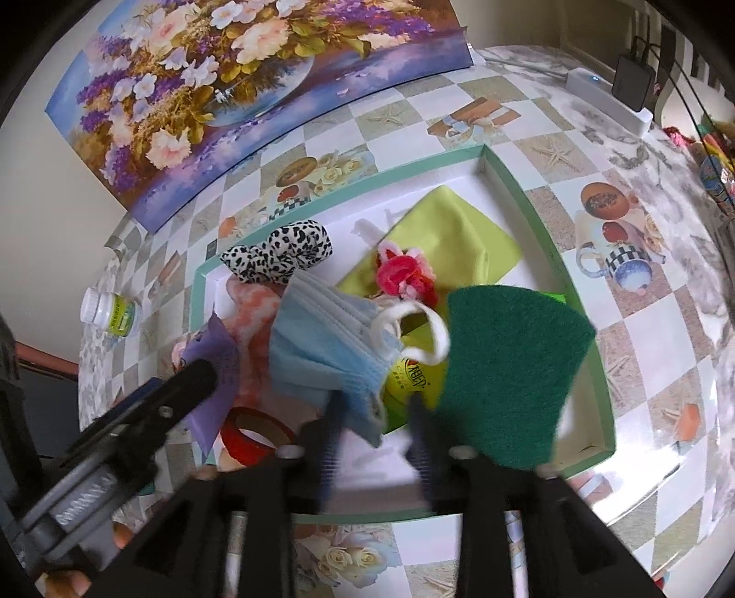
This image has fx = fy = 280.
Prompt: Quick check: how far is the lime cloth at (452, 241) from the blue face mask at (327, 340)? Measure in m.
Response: The distance is about 0.11m.

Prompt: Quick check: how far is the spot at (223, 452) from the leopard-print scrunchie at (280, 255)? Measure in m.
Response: The distance is about 0.17m.

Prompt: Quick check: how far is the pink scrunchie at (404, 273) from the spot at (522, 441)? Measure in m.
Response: The distance is about 0.10m.

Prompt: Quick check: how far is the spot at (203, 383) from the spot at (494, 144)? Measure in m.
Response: The distance is about 0.29m.

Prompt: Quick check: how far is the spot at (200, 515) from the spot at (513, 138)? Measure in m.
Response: The distance is about 0.32m.

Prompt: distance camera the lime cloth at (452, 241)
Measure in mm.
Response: The lime cloth at (452, 241) sits about 175mm away.

